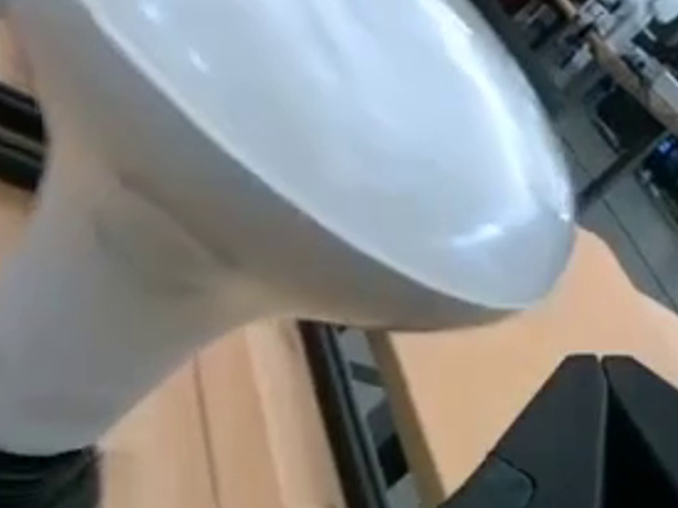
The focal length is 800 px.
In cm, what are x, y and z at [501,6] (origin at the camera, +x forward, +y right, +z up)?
(384.4, 80.1, 122.7)

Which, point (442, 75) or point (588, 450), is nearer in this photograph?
point (588, 450)

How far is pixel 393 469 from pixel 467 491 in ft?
1.737

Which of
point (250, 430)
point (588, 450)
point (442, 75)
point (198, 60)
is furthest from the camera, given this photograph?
point (250, 430)

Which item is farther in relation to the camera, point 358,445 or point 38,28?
point 358,445

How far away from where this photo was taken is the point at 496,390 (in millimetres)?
749

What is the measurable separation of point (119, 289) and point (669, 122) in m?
3.664

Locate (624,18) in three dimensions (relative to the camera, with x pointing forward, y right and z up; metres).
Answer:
(3.071, 1.156, 0.965)

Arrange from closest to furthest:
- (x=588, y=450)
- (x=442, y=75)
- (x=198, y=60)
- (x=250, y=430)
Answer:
(x=588, y=450) < (x=198, y=60) < (x=442, y=75) < (x=250, y=430)

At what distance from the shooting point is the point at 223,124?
91mm

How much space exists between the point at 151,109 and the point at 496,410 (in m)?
0.673

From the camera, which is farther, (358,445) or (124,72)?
(358,445)

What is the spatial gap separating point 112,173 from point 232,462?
42.0cm

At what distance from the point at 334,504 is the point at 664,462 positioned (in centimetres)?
47.8

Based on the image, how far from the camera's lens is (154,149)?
9.3 centimetres

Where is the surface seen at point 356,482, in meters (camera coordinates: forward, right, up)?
(0.540, 0.014, -0.151)

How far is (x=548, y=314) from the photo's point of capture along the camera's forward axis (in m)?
0.959

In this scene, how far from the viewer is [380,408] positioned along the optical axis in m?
0.616

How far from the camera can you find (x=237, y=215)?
9.4 cm

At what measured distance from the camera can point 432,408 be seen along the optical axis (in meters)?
0.652

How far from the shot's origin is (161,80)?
0.295 ft

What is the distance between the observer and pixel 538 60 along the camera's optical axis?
3.613 m
